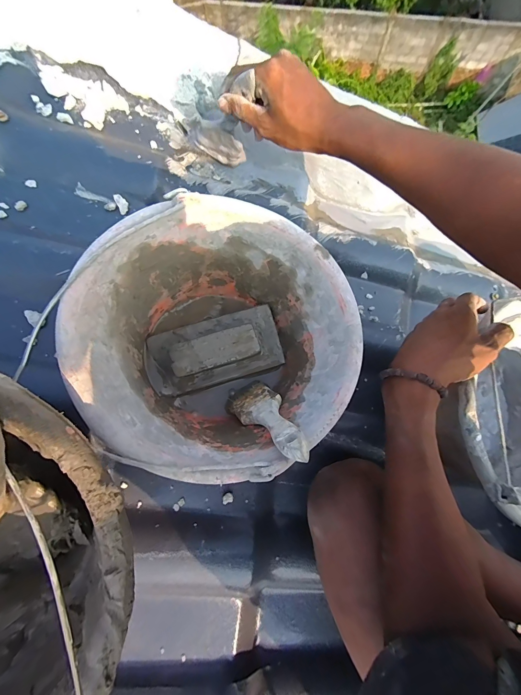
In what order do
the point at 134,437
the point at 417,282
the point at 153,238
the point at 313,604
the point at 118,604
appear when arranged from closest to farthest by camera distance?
the point at 118,604 < the point at 134,437 < the point at 153,238 < the point at 313,604 < the point at 417,282

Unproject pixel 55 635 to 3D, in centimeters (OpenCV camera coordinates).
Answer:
(-15.0, 21.0, 21.4)

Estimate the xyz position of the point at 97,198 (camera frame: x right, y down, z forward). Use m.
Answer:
(-0.220, -0.202, 0.395)

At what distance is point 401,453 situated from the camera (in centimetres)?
27.9

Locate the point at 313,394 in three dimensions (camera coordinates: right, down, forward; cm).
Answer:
(5.3, 4.7, 29.3)

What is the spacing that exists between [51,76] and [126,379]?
0.450m

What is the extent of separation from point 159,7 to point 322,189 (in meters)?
0.333

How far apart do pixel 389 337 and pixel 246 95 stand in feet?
1.264

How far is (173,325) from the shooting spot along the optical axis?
1.227 ft

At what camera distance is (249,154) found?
0.479 m

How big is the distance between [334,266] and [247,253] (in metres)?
0.094

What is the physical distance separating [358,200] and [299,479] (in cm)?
48.8

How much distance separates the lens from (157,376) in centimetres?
35.6

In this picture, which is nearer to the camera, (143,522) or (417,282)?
(143,522)

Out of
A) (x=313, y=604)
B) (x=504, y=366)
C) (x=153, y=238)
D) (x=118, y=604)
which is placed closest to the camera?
(x=118, y=604)

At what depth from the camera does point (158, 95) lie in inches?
16.90

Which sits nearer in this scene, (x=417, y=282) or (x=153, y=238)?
(x=153, y=238)

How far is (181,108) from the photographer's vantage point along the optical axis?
1.426ft

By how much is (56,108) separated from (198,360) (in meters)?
0.413

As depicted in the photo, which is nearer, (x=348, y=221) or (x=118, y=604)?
(x=118, y=604)

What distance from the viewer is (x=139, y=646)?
335 millimetres

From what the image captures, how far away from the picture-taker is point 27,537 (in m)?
0.241

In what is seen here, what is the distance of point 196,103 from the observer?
43.0 cm
